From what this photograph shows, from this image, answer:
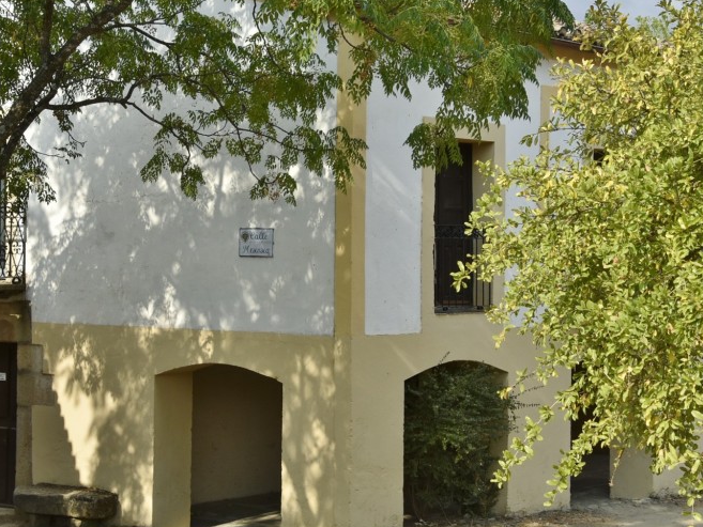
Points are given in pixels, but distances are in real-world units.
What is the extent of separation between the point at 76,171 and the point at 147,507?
3.91 metres

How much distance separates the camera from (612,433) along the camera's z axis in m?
5.91

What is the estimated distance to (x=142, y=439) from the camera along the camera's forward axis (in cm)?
1312

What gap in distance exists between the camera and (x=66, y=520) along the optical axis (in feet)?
43.5

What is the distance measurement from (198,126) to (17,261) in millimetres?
3064

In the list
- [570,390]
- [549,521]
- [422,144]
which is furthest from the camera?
[549,521]

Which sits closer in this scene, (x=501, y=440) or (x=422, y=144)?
(x=422, y=144)

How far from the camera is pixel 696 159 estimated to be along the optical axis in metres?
5.75

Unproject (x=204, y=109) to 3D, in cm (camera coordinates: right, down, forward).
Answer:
(-157, -165, 1278)

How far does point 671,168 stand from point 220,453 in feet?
34.5

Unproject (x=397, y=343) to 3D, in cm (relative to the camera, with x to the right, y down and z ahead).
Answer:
(49, 85, 1259)

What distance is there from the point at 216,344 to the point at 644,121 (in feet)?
23.1

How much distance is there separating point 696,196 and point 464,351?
7.84m

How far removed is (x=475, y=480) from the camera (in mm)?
13328

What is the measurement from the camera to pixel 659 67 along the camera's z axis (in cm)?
674

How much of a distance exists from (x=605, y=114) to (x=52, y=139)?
27.7 feet

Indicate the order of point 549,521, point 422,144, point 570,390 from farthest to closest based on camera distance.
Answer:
point 549,521
point 422,144
point 570,390

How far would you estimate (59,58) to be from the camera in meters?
10.2

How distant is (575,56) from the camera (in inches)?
576

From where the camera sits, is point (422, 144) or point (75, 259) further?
point (75, 259)

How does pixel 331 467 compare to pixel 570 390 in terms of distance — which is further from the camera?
pixel 331 467

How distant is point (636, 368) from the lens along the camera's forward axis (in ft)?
18.5

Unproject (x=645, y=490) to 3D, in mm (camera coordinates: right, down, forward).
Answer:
(3802, 2930, 15402)
